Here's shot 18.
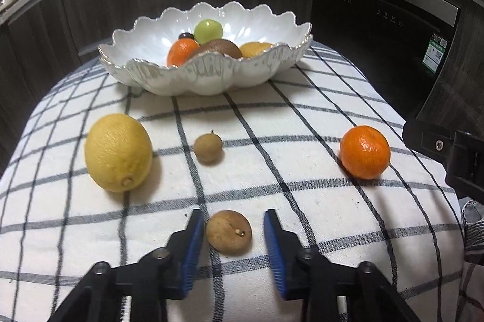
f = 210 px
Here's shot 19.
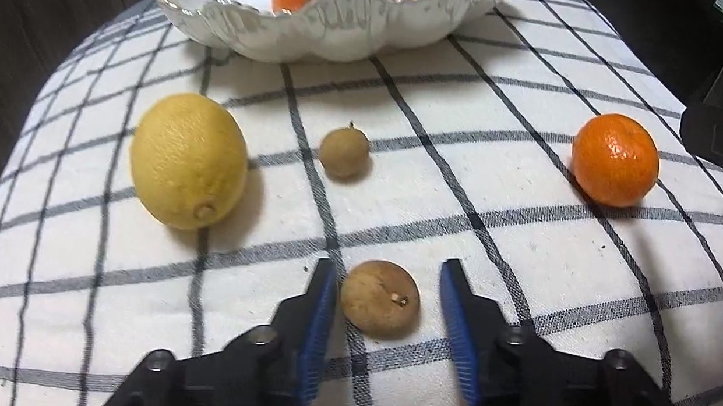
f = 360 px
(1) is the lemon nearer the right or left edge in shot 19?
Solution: left
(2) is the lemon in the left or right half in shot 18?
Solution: left
